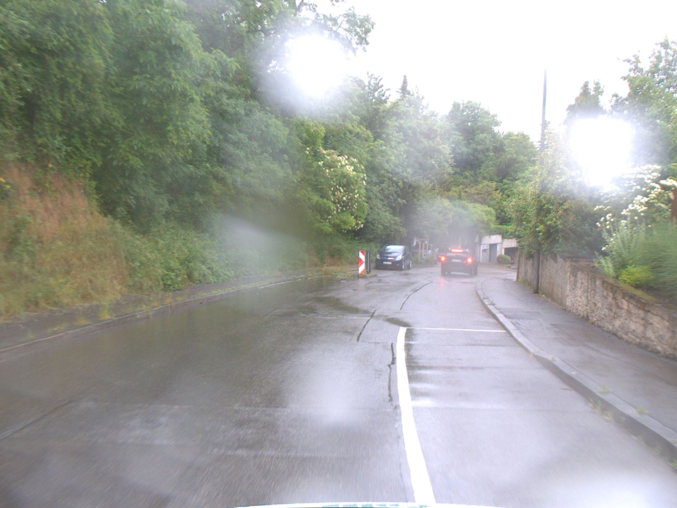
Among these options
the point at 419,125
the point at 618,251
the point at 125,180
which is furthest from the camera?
the point at 419,125

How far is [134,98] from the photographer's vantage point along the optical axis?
17422 millimetres

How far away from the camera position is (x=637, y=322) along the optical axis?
10517 mm

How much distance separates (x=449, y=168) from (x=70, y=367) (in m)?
64.2

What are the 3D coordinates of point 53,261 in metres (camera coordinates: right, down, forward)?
(-5.69, 0.14, 13.65)

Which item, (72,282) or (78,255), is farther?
(78,255)

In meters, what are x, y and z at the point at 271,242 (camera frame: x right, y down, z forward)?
(-2.72, -0.45, 27.57)

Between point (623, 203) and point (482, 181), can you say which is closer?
point (623, 203)

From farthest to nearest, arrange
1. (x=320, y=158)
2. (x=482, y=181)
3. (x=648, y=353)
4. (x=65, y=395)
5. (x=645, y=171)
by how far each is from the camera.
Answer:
1. (x=482, y=181)
2. (x=320, y=158)
3. (x=645, y=171)
4. (x=65, y=395)
5. (x=648, y=353)

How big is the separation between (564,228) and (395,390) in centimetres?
967

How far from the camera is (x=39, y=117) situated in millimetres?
14416

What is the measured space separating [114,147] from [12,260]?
19.1 feet

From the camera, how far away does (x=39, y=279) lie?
12865 mm

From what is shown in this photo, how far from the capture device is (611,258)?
14.4 m

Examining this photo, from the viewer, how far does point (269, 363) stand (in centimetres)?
894

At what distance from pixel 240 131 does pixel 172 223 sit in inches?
205

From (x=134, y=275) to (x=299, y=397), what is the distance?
36.0 ft

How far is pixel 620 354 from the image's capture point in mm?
9275

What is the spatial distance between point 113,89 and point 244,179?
368 inches

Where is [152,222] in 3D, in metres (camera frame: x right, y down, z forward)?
(-5.59, -0.90, 20.58)

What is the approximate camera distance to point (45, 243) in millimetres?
14004

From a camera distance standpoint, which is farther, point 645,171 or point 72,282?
point 645,171

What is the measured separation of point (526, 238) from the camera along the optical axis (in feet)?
85.1
